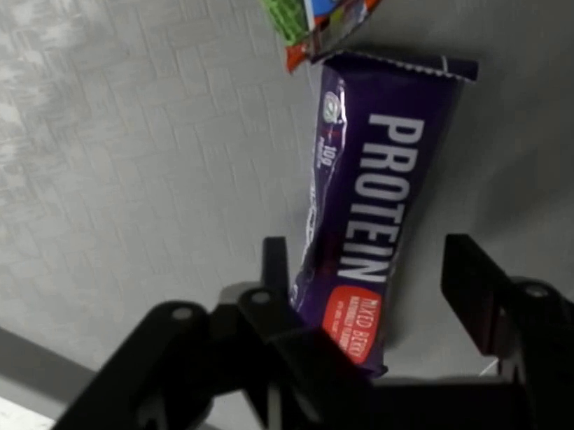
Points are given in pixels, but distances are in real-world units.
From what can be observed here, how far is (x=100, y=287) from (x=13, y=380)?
0.055m

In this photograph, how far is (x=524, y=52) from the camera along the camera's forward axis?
0.541 feet

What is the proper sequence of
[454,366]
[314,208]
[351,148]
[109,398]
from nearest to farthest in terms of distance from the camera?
[109,398]
[351,148]
[314,208]
[454,366]

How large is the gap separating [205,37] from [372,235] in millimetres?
84

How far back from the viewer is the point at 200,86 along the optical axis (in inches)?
6.71

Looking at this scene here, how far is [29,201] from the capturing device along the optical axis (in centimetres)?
19.0

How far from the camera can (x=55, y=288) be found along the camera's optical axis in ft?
0.682

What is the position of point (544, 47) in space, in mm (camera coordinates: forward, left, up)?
(164, -81, 53)

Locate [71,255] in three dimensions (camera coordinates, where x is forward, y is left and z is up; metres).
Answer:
(0.201, 0.085, -0.016)

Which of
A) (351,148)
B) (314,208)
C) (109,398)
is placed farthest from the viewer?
(314,208)

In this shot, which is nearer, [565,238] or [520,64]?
[520,64]

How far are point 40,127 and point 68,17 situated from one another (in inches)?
1.58

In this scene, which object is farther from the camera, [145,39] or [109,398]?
[145,39]

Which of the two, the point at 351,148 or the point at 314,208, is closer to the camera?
the point at 351,148

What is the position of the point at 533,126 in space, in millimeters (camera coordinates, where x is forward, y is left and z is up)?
(175, -83, 30)

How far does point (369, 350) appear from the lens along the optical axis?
0.636ft

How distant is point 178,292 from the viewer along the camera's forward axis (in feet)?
0.683

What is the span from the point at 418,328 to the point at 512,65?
109mm

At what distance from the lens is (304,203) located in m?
0.190

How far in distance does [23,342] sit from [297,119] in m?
0.153

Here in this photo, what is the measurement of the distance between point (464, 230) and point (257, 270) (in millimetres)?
81

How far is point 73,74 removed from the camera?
169 millimetres

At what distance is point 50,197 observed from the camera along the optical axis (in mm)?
189
